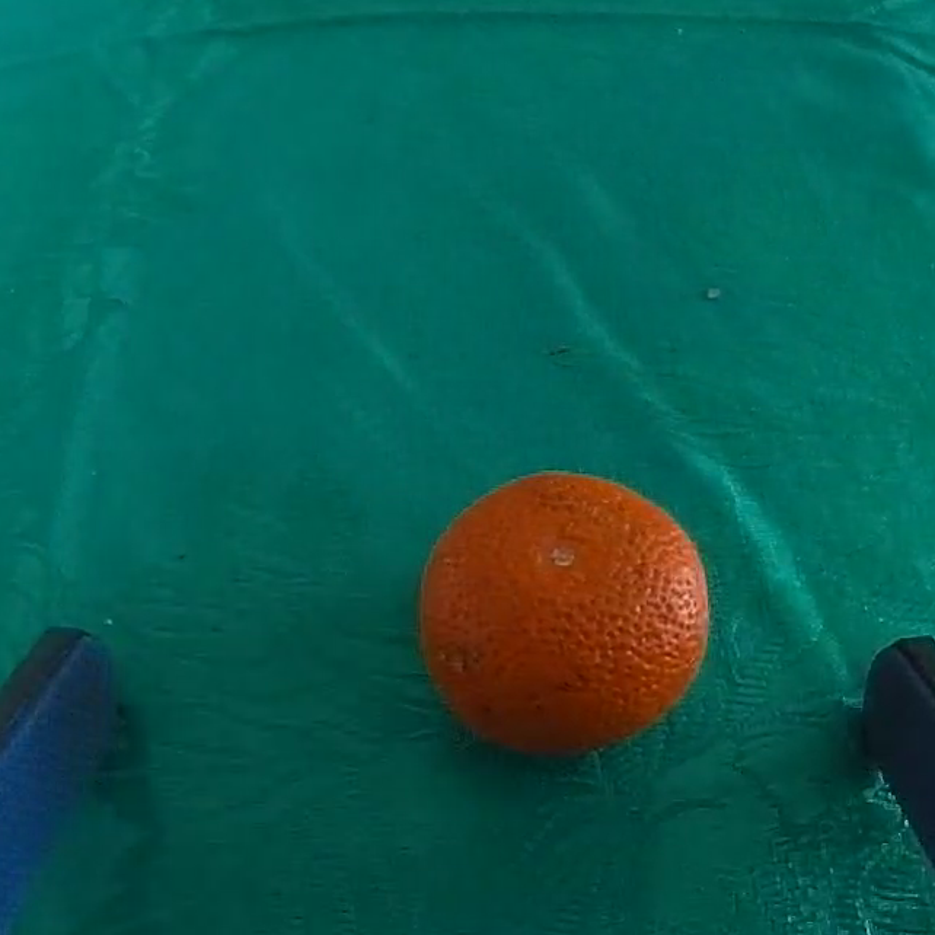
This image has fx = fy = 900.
**Is the breadth of the small orange smaller than 2 cm? True or false?**
False.

**How far is the small orange from me, looking through this camera? Reply in plain English.**
Its depth is about 9.3 cm.

